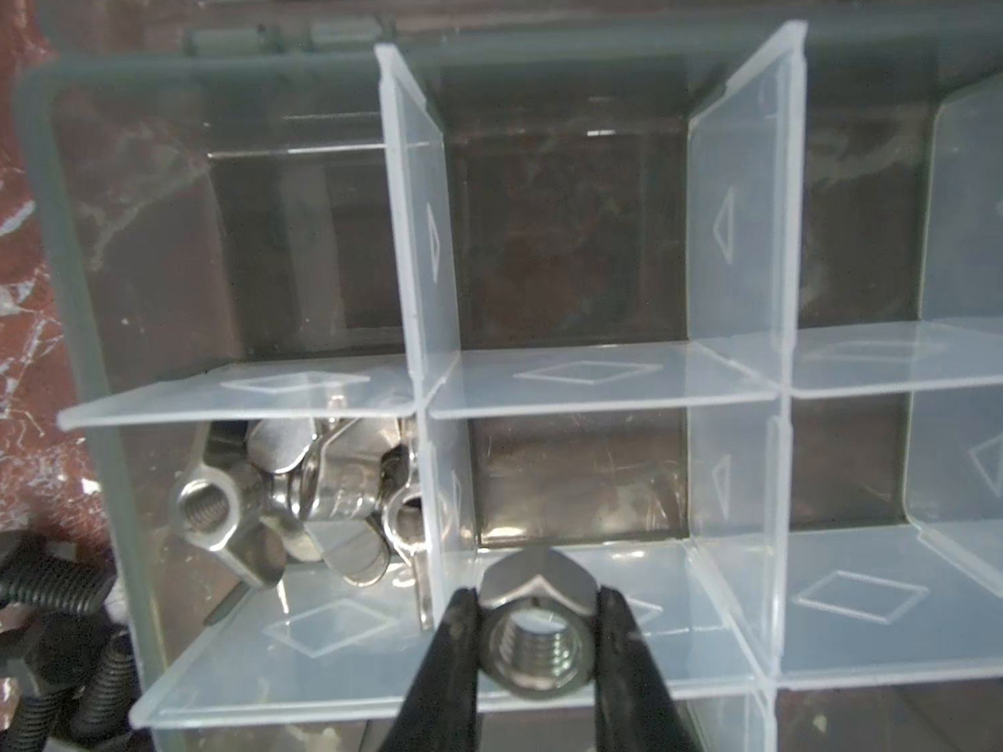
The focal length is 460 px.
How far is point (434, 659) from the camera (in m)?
0.072
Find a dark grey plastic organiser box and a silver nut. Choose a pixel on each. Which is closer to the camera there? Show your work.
Dark grey plastic organiser box: pixel (463, 215), depth ≈ 13.7 cm
Silver nut: pixel (536, 590), depth ≈ 8.8 cm
Compare the depths: 8.8 < 13.7
Closer to the camera: silver nut
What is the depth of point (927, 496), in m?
0.145
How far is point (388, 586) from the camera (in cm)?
13.9
